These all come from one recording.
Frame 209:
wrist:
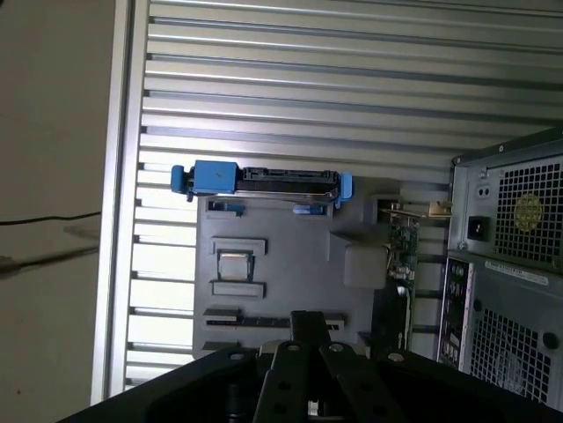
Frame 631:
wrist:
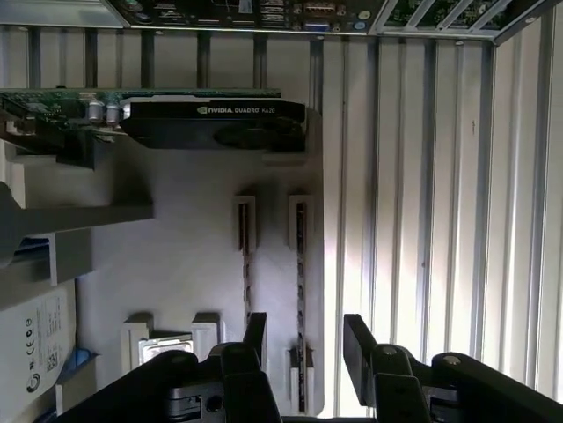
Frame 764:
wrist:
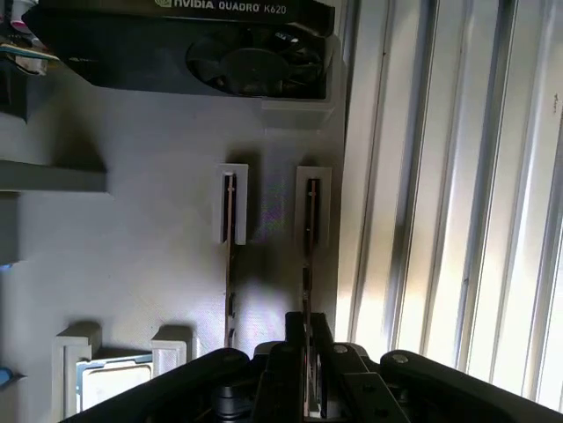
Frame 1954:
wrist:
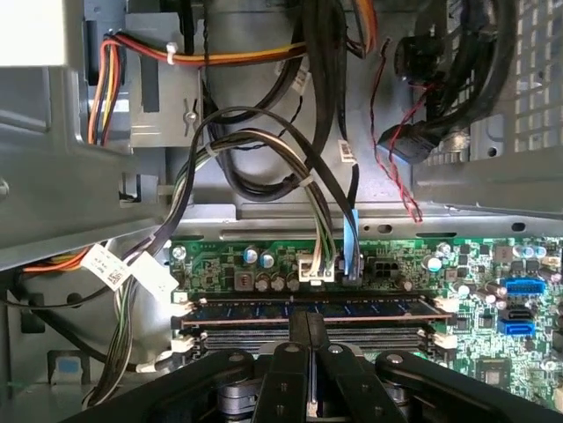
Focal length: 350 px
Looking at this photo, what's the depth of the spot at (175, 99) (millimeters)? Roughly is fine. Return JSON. {"value_mm": 158}
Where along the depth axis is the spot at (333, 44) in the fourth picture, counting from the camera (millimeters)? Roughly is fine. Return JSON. {"value_mm": 144}
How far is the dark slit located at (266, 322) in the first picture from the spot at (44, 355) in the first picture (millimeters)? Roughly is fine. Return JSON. {"value_mm": 1219}
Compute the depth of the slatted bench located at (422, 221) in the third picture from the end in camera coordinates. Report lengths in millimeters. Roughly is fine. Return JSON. {"value_mm": 244}
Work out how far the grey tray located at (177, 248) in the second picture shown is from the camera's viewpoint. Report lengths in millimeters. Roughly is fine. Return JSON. {"value_mm": 238}
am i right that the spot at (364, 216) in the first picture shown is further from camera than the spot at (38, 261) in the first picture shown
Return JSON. {"value": false}
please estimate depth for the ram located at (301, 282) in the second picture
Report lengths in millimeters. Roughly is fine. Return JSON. {"value_mm": 236}
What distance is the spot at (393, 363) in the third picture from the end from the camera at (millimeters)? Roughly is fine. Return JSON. {"value_mm": 103}
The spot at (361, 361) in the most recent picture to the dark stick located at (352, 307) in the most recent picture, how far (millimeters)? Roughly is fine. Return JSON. {"value_mm": 81}
